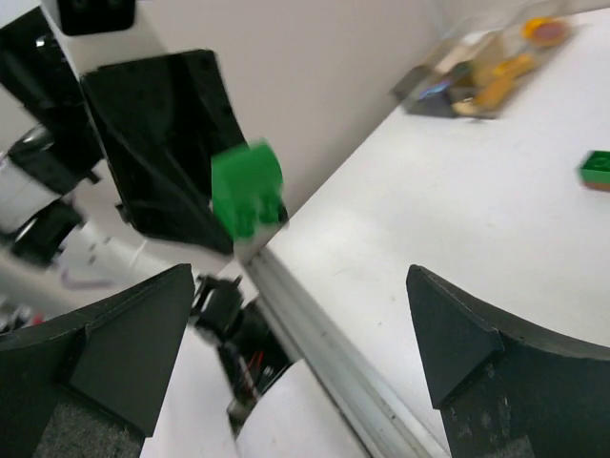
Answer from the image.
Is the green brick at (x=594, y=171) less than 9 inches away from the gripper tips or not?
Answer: no
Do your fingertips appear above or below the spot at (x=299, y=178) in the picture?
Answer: below
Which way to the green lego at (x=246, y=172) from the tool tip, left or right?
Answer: left
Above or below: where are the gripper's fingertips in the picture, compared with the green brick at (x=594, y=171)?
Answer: below
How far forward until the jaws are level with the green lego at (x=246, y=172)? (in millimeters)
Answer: approximately 51 millimeters
